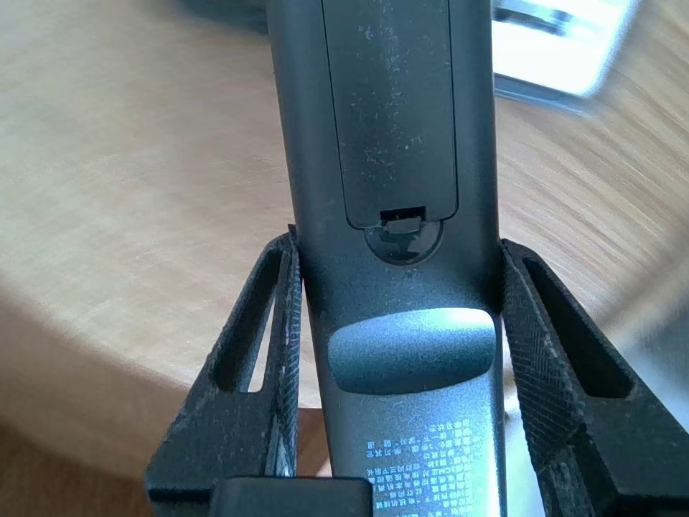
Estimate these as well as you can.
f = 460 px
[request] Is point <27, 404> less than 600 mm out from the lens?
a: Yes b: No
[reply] a
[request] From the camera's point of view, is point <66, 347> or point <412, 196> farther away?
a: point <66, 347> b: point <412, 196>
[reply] a
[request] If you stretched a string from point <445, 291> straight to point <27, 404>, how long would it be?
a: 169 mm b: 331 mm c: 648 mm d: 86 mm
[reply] b
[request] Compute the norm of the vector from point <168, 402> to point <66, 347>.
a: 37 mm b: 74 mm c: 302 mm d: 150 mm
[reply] b
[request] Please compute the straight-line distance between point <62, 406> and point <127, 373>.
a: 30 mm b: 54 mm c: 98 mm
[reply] b
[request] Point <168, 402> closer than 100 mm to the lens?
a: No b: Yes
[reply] a
